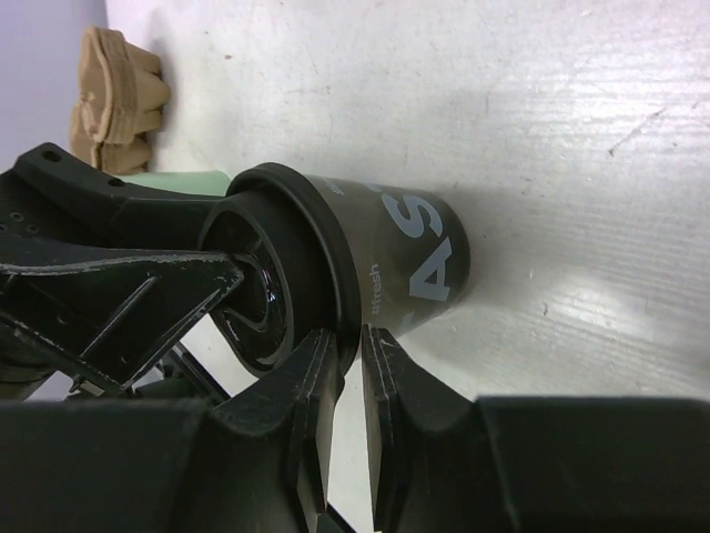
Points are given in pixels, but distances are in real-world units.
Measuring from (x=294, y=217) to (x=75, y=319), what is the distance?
10.8 centimetres

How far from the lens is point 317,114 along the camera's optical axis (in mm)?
286

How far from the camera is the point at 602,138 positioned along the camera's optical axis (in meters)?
0.158

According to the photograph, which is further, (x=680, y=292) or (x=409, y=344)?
(x=409, y=344)

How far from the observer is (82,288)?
0.569 feet

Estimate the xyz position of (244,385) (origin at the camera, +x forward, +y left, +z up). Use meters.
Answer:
(0.453, 0.112, -0.125)

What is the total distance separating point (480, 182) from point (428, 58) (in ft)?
0.221

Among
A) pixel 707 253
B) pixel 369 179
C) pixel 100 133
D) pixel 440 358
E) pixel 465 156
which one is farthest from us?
pixel 100 133

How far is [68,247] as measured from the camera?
168mm

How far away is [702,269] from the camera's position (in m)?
0.140

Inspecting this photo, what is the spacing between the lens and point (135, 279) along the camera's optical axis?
17.0 centimetres

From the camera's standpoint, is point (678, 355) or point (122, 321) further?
point (122, 321)

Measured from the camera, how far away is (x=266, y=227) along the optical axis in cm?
14.4

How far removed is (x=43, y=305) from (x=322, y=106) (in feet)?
0.625

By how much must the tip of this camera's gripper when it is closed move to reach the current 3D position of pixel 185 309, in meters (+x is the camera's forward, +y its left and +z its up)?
(0.028, 0.065, 0.001)

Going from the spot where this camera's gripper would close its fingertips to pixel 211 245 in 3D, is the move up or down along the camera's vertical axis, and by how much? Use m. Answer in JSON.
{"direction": "up", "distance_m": 0.026}

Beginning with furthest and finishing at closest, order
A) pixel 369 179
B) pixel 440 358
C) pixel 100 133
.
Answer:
1. pixel 100 133
2. pixel 369 179
3. pixel 440 358

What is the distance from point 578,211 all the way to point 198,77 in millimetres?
380

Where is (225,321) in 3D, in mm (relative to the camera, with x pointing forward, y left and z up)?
(182, 53, -24)

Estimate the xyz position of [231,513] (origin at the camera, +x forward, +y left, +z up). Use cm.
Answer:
(4.1, 1.1, -2.3)

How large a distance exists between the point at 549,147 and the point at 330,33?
6.28 inches

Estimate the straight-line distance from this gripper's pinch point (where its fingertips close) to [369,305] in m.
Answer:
0.011

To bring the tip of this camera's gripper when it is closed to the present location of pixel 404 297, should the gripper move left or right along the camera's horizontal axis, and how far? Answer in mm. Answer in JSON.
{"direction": "right", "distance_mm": 23}

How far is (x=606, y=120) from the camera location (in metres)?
0.156

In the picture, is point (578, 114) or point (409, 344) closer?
point (578, 114)

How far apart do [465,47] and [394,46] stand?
46 mm

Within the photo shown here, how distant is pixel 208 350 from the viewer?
0.521 meters
